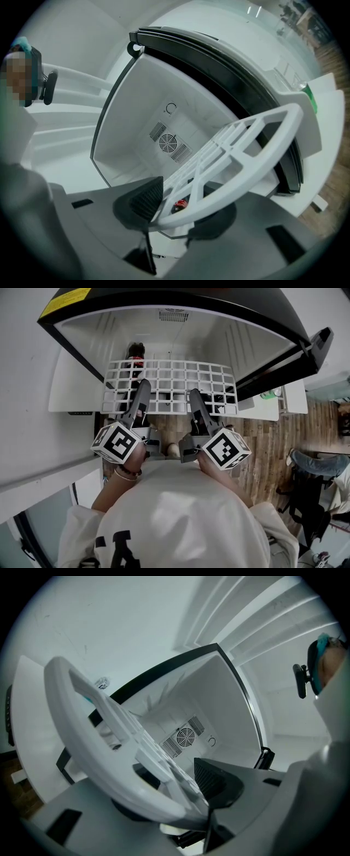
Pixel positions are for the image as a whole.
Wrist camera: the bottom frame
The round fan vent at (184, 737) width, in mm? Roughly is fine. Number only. 82
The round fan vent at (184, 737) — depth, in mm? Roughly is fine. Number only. 346
